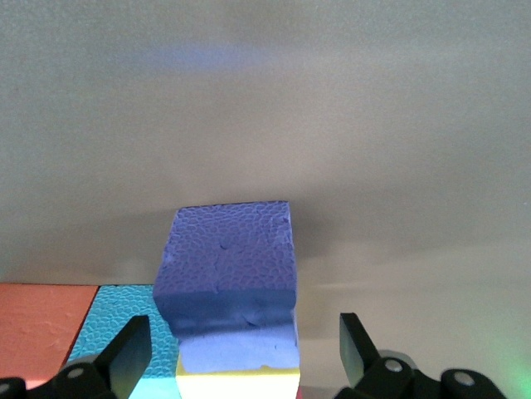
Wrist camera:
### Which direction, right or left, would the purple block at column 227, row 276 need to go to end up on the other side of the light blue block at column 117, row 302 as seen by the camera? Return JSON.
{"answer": "left"}

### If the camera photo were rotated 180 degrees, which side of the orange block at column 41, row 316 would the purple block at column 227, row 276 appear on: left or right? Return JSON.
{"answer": "left"}

